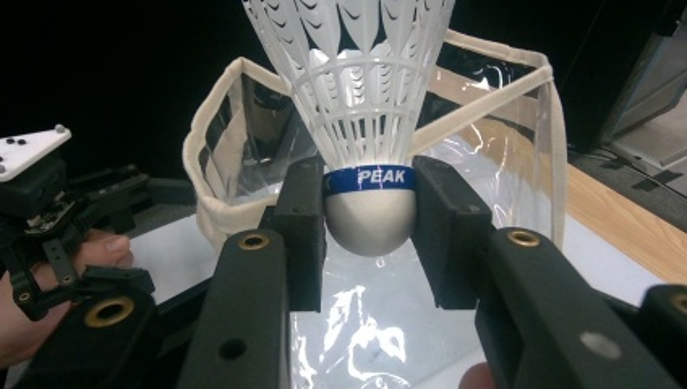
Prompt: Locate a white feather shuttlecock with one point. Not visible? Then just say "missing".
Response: (365, 122)

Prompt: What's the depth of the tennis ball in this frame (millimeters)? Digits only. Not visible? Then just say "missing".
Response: missing

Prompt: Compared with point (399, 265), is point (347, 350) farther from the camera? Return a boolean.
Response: false

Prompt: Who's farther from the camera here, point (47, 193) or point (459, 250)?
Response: point (47, 193)

